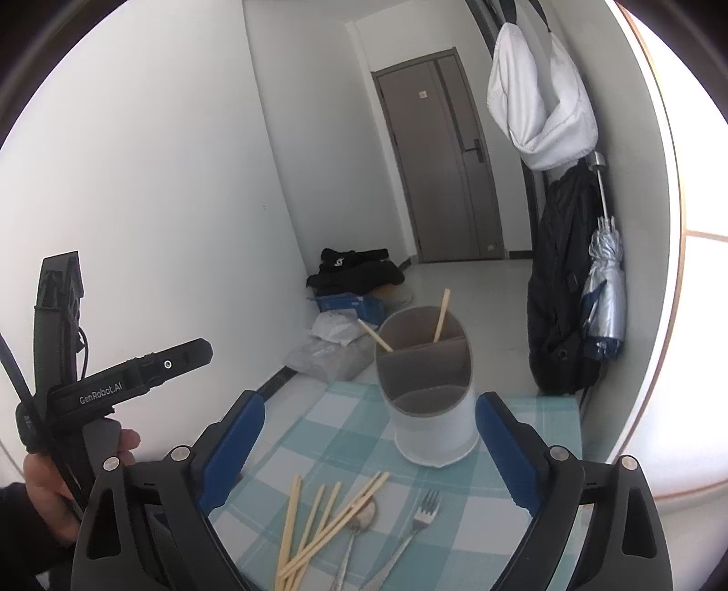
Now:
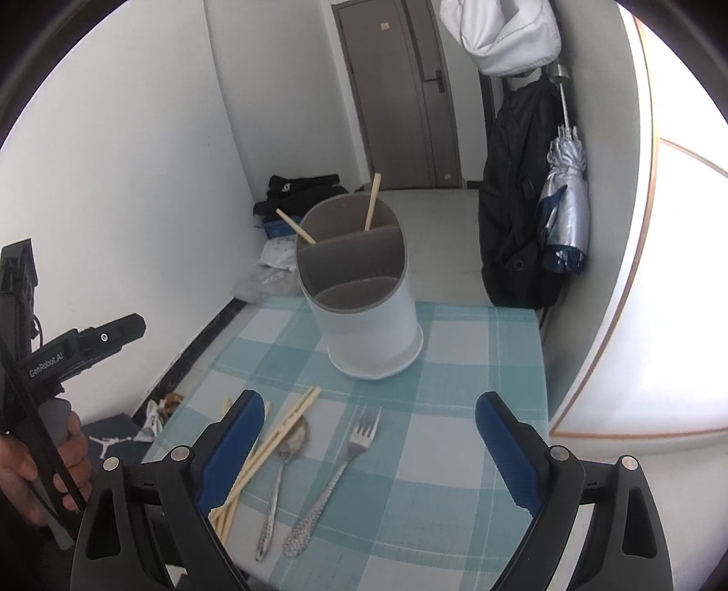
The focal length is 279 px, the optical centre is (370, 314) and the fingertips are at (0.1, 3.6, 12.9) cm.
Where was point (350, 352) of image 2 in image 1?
[417, 445]
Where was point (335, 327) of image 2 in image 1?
[406, 425]
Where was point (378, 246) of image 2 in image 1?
[447, 357]
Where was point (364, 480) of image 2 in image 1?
[425, 550]
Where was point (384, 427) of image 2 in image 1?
[444, 507]
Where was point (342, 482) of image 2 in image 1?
[406, 552]
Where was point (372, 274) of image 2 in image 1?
[443, 383]
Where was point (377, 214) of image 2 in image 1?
[446, 326]
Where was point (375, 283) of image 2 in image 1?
[445, 391]
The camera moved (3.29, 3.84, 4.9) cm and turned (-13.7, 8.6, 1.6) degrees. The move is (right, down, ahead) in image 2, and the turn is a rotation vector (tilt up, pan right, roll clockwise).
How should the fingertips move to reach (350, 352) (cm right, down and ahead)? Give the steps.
Same point in image 1: (417, 445)
Lens distortion: too large to triangulate
Estimated depth ≈ 28.4 cm
Right of the camera = (x − centre x) × depth / focal length = (350 − 370) × 28.4 / 279 = -2.0 cm
Down from the camera = (y − centre y) × depth / focal length = (352 − 314) × 28.4 / 279 = 3.9 cm
From the fingertips = (right, down, depth) − fingertips = (-2.0, 3.9, 28.4) − (0.1, 3.6, 12.9) = (-2.1, 0.3, 15.5) cm
Between the fingers? no
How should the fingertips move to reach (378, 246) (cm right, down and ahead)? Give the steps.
Same point in image 1: (447, 357)
Lens distortion: too large to triangulate
Estimated depth ≈ 27.6 cm
Right of the camera ≈ 0.8 cm
Down from the camera ≈ -6.9 cm
From the fingertips = (right, down, depth) − fingertips = (0.8, -6.9, 27.6) − (0.1, 3.6, 12.9) = (0.7, -10.5, 14.7) cm
Between the fingers? no
